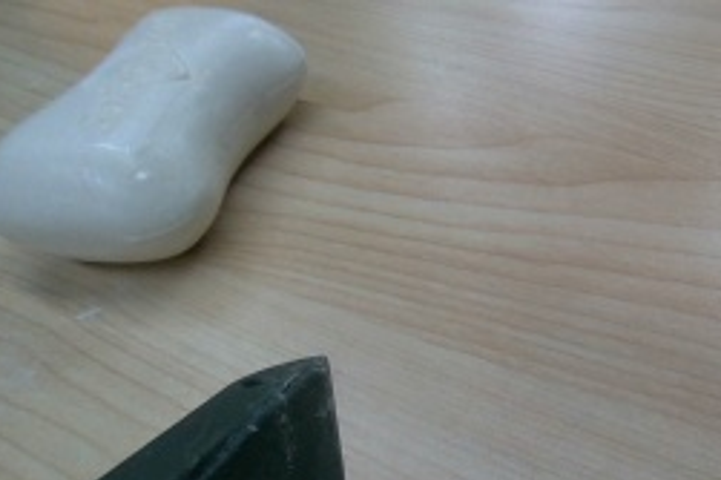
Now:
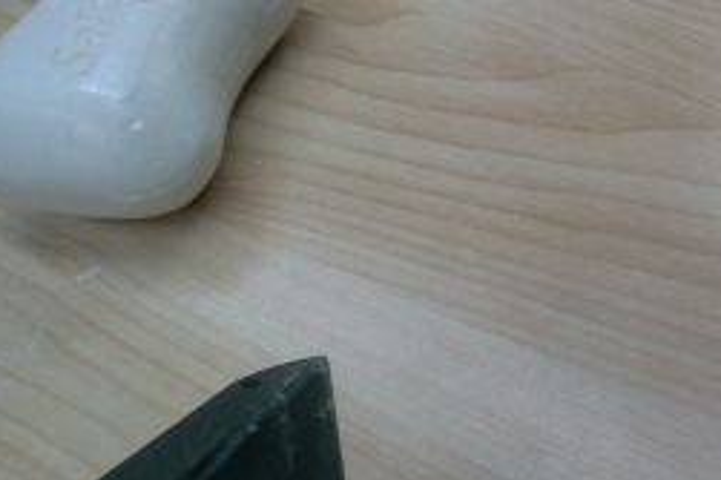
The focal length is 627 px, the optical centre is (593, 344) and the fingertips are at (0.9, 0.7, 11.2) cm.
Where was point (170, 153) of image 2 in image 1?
[172, 199]
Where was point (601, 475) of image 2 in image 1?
[564, 475]
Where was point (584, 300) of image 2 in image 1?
[545, 321]
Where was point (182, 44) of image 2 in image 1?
[191, 113]
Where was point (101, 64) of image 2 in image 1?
[120, 127]
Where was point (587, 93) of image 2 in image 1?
[552, 155]
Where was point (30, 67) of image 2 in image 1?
[58, 130]
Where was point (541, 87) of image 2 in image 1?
[510, 152]
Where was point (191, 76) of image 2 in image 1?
[196, 138]
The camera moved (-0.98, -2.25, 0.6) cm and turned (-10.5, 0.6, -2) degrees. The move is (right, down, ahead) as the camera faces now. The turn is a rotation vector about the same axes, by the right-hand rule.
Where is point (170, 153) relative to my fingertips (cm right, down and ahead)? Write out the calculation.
In image 1: (172, 199)
Lens distortion: small
Corrected for the turn = (172, 199) rotated by (10.5, -0.6, 2) degrees = (142, 53)
Parallax in y = 53 - 153 = -100 px
Pixels from centre = 53 - 344 = -291 px
Depth = (focal length × move down - pixels from centre × move ahead) / parallax = (627 × (-2.25) - (-291) × 0.6) / (-100) = (-1410.75 - (-174.6)) / (-100) = -1236.15 / (-100) = 12.4 cm
Right of the camera = (x - centre x) × depth / focal length = (170 - 593) × 12.4 / 627 = -8.4 cm
Down from the camera = (y - centre y) × depth / focal length = (153 - 344) × 12.4 / 627 = -3.8 cm
Offset = (right, down, depth) - fingertips = (-8.4, -3.8, 12.4) - (0.9, 0.7, 11.2) = (-9.3, -4.5, 1.2) cm
Would the fingertips close on that exact spot? no
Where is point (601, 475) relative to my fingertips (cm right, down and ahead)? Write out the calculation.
In image 1: (564, 475)
Lens distortion: small
Corrected for the turn = (564, 475) rotated by (10.5, -0.6, 2) degrees = (556, 357)
Parallax in y = 357 - 475 = -118 px
Pixels from centre = 357 - 344 = 13 px
Depth = (focal length × move down - pixels from centre × move ahead) / parallax = (627 × (-2.25) - 13 × 0.6) / (-118) = (-1410.75 - 7.8) / (-118) = -1418.55 / (-118) = 12.0 cm
Right of the camera = (x - centre x) × depth / focal length = (601 - 593) × 12.0 / 627 = 0.2 cm
Down from the camera = (y - centre y) × depth / focal length = (475 - 344) × 12.0 / 627 = 2.5 cm
Offset = (right, down, depth) - fingertips = (0.2, 2.5, 12.0) - (0.9, 0.7, 11.2) = (-0.7, 1.8, 0.8) cm
Would the fingertips close on that exact spot? no
